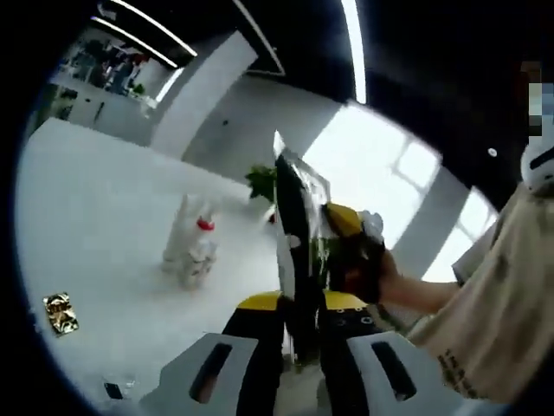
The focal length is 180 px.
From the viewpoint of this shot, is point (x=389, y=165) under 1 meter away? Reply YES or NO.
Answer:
NO
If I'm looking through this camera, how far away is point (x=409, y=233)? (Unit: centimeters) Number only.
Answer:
207.4
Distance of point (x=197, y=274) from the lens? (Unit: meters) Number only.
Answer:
0.313
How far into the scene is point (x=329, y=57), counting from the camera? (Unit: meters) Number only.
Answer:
2.001
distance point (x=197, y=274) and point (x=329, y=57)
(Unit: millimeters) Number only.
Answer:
3068
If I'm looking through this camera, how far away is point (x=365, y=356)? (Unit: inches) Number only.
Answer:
1.8
